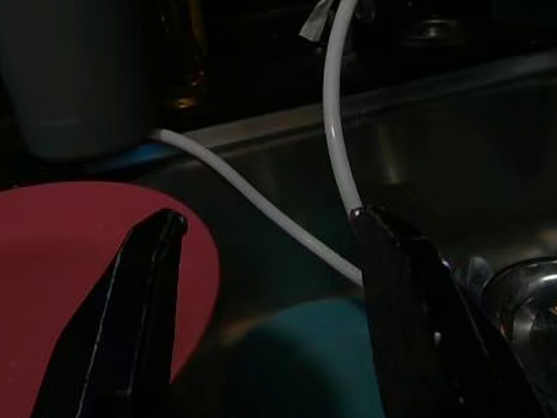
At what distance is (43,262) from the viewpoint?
0.935 ft

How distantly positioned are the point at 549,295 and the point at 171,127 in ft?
1.069

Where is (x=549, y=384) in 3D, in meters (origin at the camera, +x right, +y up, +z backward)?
(0.186, -0.120, -0.415)

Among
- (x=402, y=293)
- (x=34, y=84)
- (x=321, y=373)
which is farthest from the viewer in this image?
(x=321, y=373)

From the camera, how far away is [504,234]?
56.0 centimetres

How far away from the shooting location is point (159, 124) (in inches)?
16.89

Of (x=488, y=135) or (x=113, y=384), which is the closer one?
(x=113, y=384)

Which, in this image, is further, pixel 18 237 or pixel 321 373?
pixel 321 373

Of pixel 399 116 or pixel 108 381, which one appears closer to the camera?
pixel 108 381

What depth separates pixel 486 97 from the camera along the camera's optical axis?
50.2 cm

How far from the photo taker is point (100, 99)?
1.223 feet

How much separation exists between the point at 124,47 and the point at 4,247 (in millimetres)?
160

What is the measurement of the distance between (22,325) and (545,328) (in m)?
0.374

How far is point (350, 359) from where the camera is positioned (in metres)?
0.485

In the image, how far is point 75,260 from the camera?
28.3 cm

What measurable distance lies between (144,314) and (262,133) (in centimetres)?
39.0

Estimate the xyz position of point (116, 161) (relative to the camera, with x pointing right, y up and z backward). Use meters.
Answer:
(-0.126, 0.037, -0.424)

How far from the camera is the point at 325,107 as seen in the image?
34.7cm

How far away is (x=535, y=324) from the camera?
0.448 m

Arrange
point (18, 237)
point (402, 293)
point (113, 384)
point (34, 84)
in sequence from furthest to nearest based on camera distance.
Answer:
point (34, 84) → point (18, 237) → point (402, 293) → point (113, 384)

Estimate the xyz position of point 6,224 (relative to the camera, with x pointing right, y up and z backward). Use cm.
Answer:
(-15.3, -0.9, -30.3)

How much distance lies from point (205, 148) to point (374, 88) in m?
0.160

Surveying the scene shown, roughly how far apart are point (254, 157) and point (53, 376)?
0.390 m
